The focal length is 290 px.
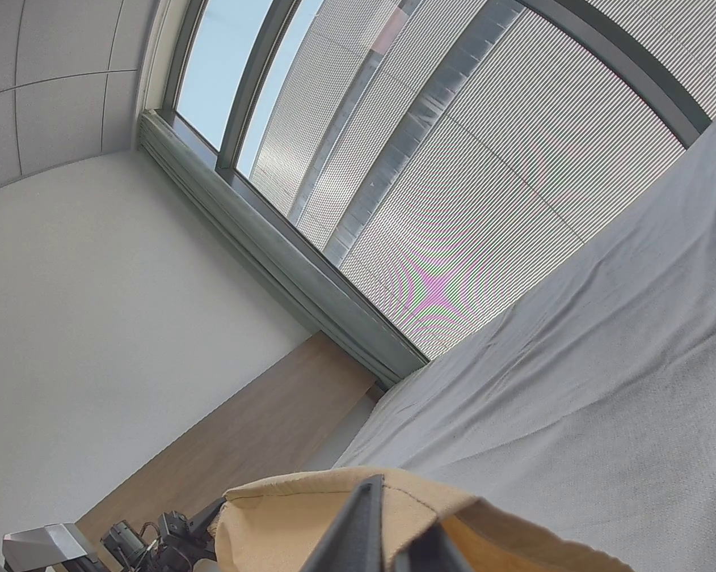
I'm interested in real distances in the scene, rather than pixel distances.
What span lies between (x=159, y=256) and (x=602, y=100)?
2.019 meters

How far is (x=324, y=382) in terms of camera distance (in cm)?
131.6

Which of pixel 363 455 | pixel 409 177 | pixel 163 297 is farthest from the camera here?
pixel 163 297

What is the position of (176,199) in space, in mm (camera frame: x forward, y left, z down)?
(1769, 1197, -591)

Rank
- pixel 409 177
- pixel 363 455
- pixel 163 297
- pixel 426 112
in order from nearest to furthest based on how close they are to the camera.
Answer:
pixel 363 455 < pixel 426 112 < pixel 409 177 < pixel 163 297

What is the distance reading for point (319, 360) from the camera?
1.391 meters

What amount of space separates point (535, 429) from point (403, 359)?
40.25 inches

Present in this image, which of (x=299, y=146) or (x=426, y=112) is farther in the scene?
(x=299, y=146)

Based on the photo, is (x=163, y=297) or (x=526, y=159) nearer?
(x=526, y=159)

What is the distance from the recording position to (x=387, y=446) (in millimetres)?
722

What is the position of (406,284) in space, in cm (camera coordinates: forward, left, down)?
(130.9, -21.6, -0.7)

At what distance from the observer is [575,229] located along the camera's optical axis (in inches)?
33.62

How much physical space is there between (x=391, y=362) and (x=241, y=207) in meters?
1.102

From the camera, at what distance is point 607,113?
0.682m

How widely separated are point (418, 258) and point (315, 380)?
719 mm

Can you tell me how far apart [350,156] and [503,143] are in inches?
25.41

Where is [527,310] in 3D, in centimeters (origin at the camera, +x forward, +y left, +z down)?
(71.3, -45.6, 5.7)

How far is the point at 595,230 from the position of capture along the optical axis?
0.812 m

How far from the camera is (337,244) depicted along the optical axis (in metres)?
1.468

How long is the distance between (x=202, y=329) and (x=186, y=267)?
39.9 cm

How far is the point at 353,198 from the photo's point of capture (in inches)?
52.30

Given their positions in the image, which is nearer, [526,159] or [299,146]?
[526,159]

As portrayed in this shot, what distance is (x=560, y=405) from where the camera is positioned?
300 millimetres
